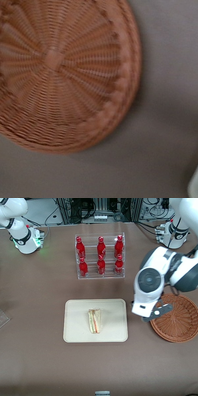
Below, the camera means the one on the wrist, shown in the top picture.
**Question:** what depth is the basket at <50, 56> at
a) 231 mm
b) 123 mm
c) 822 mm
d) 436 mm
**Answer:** d)

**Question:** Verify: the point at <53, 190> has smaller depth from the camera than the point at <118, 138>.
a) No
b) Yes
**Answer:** a)

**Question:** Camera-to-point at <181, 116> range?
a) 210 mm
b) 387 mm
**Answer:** b)

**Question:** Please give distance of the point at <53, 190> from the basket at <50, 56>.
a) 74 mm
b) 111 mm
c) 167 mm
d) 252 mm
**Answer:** d)

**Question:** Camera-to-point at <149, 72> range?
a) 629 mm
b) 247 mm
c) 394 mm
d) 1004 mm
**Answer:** c)

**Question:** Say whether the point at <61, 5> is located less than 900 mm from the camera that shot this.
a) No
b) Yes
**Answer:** b)

